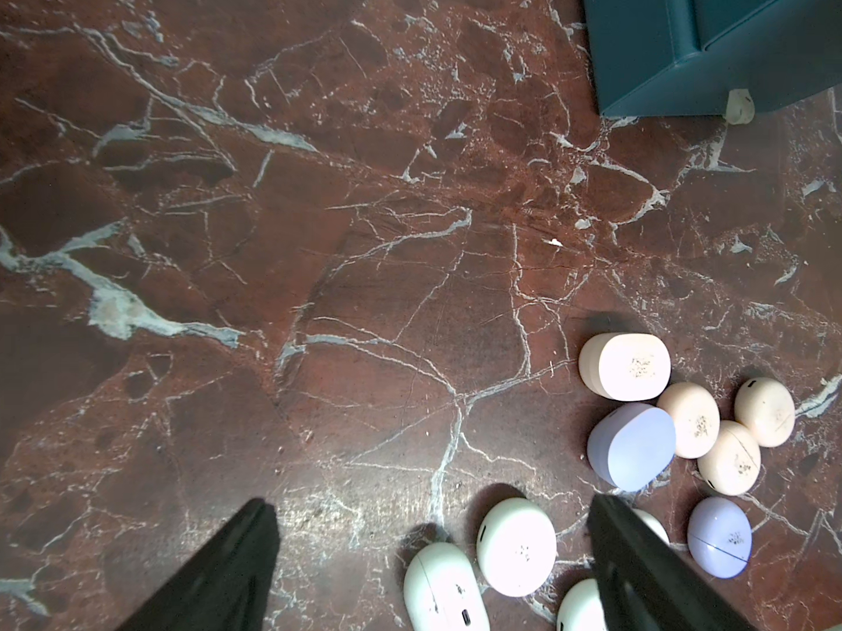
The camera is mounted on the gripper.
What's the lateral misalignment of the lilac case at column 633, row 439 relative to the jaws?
right: 0.128 metres
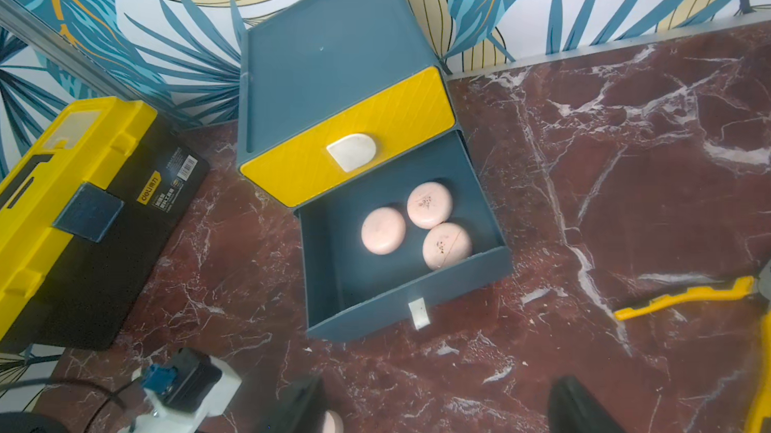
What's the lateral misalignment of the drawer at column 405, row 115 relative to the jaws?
left: 0.026 metres
